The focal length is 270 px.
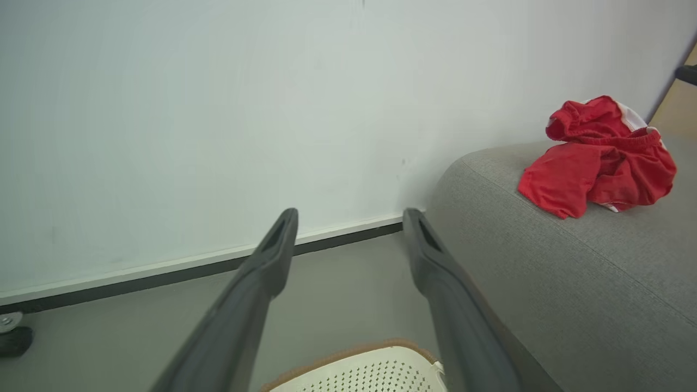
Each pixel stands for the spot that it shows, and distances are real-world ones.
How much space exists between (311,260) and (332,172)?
0.257 m

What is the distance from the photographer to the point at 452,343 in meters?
0.067

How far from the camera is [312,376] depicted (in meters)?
0.386

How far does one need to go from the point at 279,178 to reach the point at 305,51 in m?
0.261

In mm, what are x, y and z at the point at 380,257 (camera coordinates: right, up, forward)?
(86, -143, 758)

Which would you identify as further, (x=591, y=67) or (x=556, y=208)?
(x=591, y=67)

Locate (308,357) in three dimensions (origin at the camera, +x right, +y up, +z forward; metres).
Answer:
(-0.086, -0.301, 0.519)

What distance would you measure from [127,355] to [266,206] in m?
0.393

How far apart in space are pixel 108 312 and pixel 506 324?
823 mm

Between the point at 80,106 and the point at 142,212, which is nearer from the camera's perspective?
the point at 80,106

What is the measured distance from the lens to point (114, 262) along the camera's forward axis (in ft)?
1.752

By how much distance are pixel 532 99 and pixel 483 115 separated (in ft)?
0.592

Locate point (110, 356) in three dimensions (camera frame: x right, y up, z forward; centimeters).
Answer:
(-46.0, -28.3, 46.9)

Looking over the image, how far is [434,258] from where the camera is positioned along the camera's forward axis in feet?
0.284

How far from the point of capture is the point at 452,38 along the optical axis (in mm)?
566

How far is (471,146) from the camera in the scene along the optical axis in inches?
30.24

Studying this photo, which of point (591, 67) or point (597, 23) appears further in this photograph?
point (591, 67)

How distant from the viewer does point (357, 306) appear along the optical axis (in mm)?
627

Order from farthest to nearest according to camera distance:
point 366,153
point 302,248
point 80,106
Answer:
point 302,248 > point 366,153 > point 80,106

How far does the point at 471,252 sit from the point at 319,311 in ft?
1.185

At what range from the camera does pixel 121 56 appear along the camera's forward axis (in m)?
0.372

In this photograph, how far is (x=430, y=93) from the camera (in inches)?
24.49

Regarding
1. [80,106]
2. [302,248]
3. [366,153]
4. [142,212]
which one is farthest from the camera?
[302,248]
